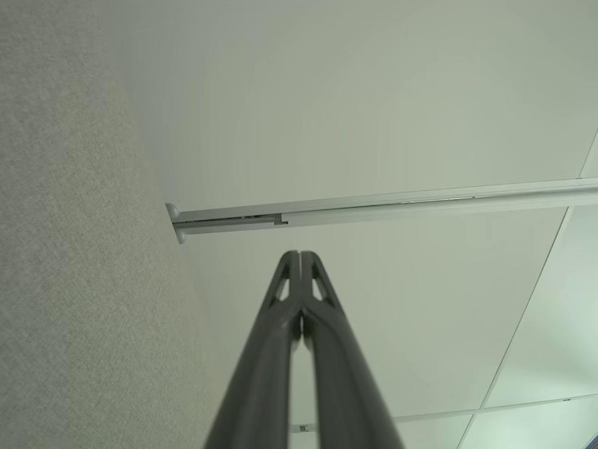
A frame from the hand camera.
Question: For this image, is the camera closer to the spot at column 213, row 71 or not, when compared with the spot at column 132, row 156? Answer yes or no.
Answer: no

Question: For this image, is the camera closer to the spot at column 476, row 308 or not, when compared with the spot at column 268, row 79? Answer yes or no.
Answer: no

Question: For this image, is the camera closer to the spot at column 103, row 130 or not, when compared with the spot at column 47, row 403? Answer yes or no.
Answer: no

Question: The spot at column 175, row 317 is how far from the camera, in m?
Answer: 0.356

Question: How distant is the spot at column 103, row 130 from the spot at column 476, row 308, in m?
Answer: 1.007

